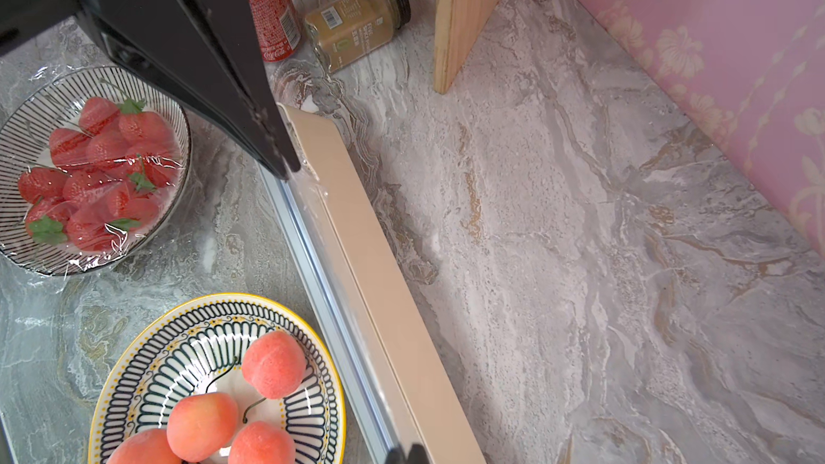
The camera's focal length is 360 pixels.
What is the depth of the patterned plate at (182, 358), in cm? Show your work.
True span ~ 20.8 cm
Edge pixels: (89, 440), (344, 440)
Span in pixels = 344 - 89 = 255 px
Depth = focal length * true span / span in pixels = 360 * 20.8 / 255 = 29.4 cm
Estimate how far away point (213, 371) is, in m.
0.324
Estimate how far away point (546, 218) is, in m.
0.350
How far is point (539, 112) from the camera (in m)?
0.377
